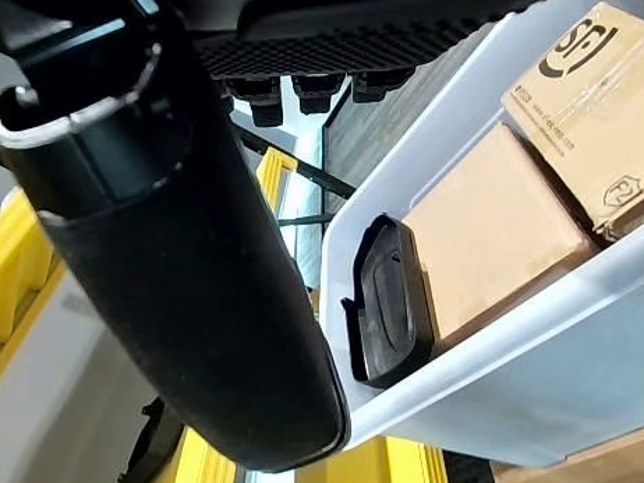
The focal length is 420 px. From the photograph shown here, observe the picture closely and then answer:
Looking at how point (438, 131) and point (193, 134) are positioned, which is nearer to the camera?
point (193, 134)

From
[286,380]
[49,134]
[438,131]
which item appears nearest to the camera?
[49,134]

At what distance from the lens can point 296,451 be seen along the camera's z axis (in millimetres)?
88

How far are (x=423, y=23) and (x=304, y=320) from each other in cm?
5.0

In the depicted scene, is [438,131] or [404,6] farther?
[438,131]

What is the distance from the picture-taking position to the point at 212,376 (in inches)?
2.75

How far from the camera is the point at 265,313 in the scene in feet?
0.225

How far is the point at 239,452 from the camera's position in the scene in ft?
0.277

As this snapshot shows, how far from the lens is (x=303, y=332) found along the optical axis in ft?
0.250

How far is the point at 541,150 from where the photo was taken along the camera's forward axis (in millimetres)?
475

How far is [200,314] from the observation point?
2.49 inches

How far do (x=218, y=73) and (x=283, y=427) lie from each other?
0.068 meters

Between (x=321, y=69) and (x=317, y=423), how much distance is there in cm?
6.9

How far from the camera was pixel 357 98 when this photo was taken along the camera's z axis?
0.108 m

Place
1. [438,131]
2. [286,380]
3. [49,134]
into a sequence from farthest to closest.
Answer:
[438,131], [286,380], [49,134]

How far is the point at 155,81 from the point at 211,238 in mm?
22

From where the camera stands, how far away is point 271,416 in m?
0.080

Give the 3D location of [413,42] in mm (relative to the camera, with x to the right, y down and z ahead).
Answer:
(14, -30, 65)

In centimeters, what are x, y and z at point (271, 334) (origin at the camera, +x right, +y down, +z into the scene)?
(-0.9, 1.6, 7.1)

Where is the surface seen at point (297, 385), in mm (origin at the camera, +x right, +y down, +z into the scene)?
(-5, 27, 79)

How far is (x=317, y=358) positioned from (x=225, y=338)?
21 mm

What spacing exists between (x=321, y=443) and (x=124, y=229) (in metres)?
0.062

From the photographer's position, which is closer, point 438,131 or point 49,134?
point 49,134
